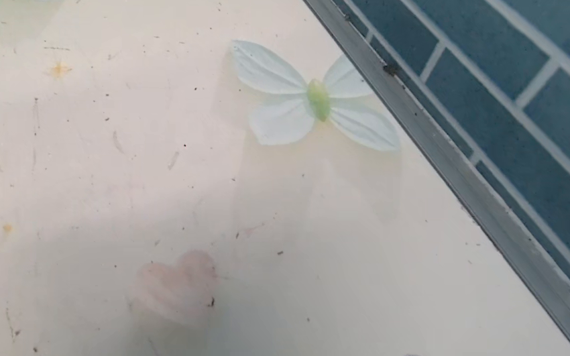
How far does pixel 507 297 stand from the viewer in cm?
25.2

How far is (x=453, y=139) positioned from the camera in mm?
357

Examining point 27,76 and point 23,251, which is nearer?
point 23,251

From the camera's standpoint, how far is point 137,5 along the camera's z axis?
0.986 feet

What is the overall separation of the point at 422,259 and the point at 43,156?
198 millimetres

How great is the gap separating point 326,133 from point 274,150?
3.5cm

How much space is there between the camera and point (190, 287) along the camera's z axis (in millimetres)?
210

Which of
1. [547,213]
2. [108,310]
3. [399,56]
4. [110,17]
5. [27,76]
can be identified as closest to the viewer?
[108,310]

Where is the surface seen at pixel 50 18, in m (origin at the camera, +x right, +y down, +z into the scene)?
(-0.159, -0.101, 0.274)

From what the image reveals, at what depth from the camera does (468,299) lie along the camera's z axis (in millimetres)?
246

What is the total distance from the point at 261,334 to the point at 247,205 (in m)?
0.059

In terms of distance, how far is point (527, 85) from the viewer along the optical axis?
0.975ft

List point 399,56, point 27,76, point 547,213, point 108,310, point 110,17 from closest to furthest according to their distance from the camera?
point 108,310, point 27,76, point 110,17, point 547,213, point 399,56

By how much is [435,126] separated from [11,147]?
28.8 cm

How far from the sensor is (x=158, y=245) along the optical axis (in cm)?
21.5

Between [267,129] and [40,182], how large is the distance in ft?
0.429

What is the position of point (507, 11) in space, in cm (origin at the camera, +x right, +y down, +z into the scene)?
(12.3, -9.2, 29.0)

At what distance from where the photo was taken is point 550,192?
309 millimetres

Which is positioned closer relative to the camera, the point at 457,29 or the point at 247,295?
the point at 247,295

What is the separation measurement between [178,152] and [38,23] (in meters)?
0.138

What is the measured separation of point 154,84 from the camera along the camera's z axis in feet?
0.875

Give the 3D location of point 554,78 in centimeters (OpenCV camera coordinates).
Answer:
(13.9, -5.3, 28.3)

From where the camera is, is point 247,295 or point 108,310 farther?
point 247,295
